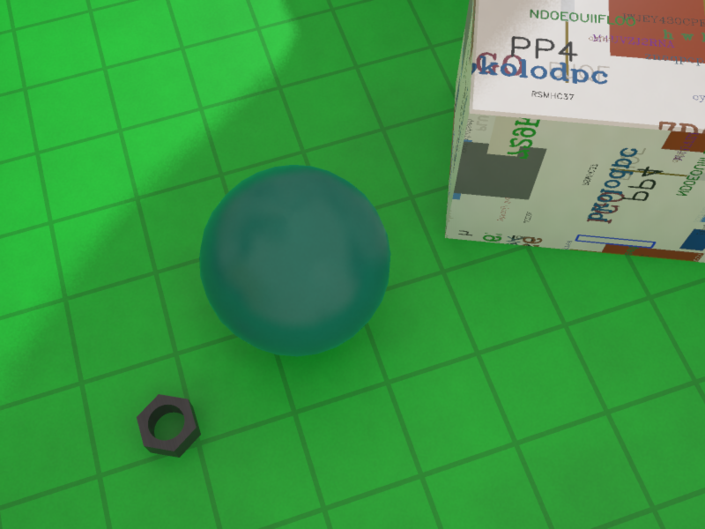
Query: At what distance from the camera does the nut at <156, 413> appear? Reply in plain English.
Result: The nut at <156, 413> appears at a camera distance of 25 cm.
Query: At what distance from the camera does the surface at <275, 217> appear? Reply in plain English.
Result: The surface at <275, 217> appears at a camera distance of 22 cm.
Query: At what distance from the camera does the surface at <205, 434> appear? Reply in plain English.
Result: The surface at <205, 434> appears at a camera distance of 25 cm.
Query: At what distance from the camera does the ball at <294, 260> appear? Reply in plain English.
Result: The ball at <294, 260> appears at a camera distance of 22 cm.
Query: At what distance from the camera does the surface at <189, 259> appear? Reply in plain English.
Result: The surface at <189, 259> appears at a camera distance of 28 cm.
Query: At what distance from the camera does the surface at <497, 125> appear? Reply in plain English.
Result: The surface at <497, 125> appears at a camera distance of 22 cm.
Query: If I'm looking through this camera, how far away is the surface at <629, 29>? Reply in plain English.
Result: The estimated depth of the surface at <629, 29> from the camera is 23 cm.
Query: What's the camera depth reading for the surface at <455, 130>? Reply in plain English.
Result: From where the picture was taken, the surface at <455, 130> is about 28 cm away.
